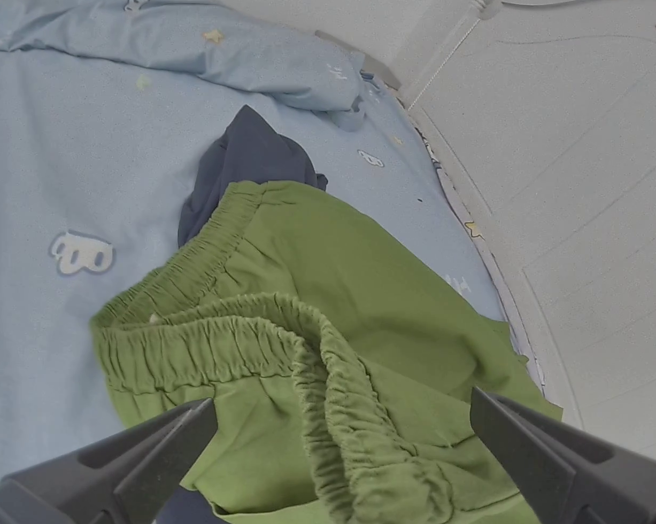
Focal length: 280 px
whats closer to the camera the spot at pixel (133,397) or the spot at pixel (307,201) the spot at pixel (133,397)
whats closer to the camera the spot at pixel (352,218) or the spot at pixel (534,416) the spot at pixel (534,416)
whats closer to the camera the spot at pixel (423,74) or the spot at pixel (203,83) the spot at pixel (203,83)
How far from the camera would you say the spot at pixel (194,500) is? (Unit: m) about 0.109 m
